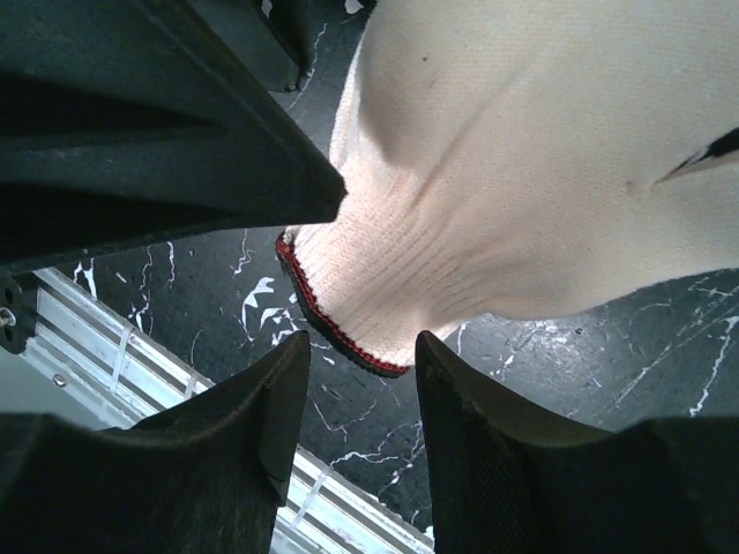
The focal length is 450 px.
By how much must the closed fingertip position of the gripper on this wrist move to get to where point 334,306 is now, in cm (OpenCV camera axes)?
(-1.0, -1.1, 0.4)

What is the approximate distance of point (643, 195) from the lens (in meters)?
0.124

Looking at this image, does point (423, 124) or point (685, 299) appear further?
point (685, 299)

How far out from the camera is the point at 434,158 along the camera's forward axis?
0.129m

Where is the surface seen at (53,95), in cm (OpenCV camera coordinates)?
(-5.1, -3.0, 7.2)

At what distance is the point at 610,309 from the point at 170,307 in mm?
204

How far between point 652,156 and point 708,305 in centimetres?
5.7

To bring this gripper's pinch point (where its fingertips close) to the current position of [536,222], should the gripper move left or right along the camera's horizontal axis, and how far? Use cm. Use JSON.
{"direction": "right", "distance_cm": 5.1}

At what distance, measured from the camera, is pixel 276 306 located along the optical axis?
0.686 ft

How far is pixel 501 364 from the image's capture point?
0.178 meters

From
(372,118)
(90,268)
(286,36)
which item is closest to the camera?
(372,118)

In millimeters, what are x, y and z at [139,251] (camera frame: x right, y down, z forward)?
(-117, -16, 227)

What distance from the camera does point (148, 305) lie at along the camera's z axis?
242mm

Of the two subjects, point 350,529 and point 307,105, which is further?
point 350,529

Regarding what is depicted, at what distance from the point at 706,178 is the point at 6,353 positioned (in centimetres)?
40.5

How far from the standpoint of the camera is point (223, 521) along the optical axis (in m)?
0.064

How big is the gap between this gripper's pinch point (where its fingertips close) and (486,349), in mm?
57

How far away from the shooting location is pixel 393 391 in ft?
0.670

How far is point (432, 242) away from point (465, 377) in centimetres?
5.2

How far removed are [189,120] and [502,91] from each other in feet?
0.258

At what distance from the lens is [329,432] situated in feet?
0.755

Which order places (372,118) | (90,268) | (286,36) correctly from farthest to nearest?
(90,268)
(286,36)
(372,118)

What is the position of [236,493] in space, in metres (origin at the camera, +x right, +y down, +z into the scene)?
(-0.020, 0.031, 0.066)

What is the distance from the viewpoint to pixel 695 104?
0.112m

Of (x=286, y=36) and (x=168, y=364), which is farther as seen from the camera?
(x=168, y=364)

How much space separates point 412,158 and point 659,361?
111 mm

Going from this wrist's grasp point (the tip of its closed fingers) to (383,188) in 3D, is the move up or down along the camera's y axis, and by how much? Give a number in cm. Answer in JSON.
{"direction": "up", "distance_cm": 4.8}
